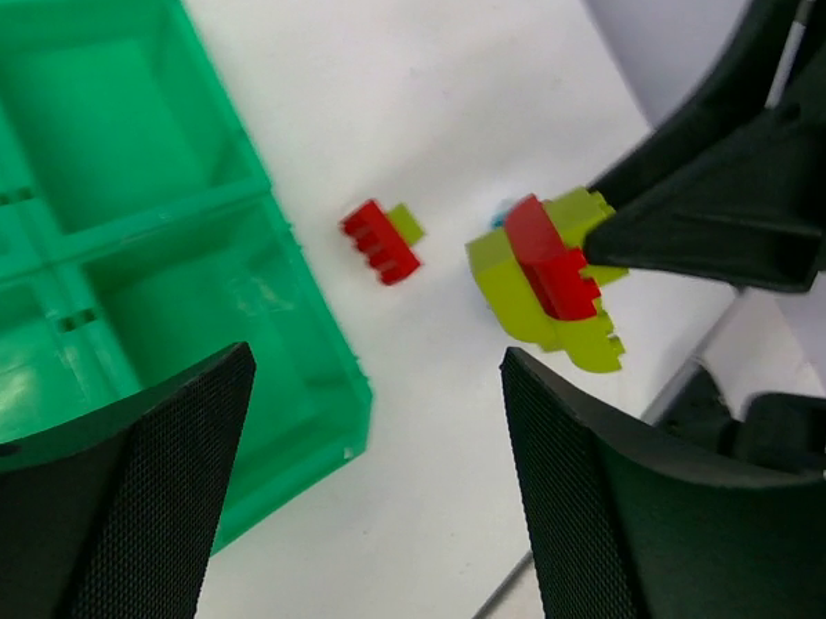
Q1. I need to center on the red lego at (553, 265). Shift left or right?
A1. right

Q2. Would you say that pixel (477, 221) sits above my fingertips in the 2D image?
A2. yes

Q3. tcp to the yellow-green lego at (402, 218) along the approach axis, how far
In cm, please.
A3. about 22.4 cm

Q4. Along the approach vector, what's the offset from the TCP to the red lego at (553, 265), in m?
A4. about 0.057 m

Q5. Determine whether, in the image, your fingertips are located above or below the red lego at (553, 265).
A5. below

